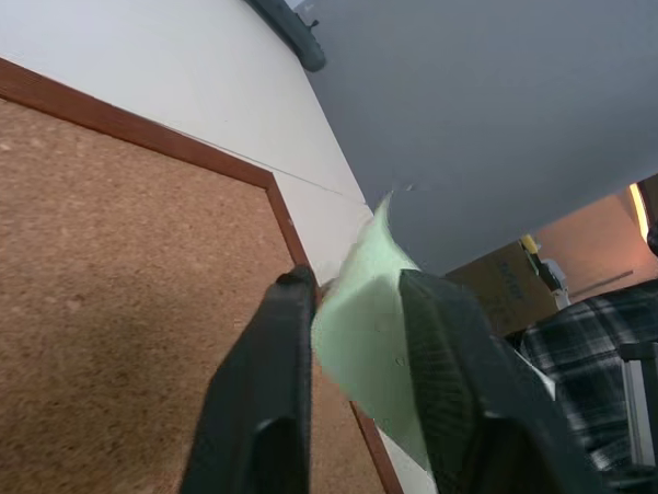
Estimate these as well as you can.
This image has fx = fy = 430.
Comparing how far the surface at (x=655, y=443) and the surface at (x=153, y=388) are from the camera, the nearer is the surface at (x=153, y=388).
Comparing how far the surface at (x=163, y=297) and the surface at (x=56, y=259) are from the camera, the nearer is the surface at (x=56, y=259).
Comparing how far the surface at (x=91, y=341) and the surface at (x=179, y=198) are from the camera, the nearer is the surface at (x=91, y=341).
